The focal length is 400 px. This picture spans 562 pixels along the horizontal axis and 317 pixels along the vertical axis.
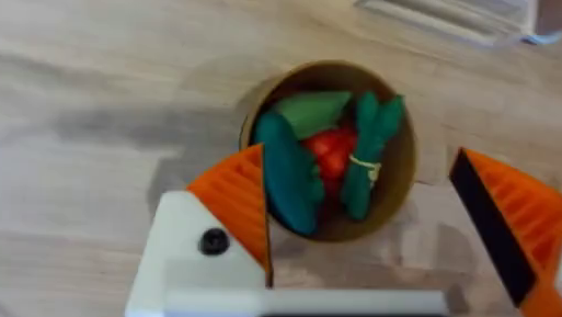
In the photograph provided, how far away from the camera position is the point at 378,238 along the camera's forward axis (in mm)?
415

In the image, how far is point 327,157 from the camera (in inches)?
12.99

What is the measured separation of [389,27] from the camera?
1.387 feet

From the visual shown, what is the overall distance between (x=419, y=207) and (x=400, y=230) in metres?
0.033

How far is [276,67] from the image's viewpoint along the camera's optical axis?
38.2cm

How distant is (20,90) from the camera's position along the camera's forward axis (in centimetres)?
31.1

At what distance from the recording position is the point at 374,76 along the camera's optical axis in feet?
0.992

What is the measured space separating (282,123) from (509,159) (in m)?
0.325

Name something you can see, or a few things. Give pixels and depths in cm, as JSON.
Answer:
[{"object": "vegetable", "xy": [288, 176], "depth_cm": 27.9}]

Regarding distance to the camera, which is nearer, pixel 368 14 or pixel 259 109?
pixel 259 109

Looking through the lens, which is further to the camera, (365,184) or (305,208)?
(365,184)

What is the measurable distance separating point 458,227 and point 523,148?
128mm

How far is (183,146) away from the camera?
0.353 meters

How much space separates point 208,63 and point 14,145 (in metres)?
0.174

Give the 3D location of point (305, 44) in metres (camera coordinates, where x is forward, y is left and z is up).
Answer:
(0.392, -0.024, 0.112)

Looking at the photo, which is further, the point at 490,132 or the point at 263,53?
the point at 490,132

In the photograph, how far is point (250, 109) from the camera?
37.3 cm

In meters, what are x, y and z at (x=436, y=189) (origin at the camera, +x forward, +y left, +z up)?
(0.439, -0.167, -0.033)
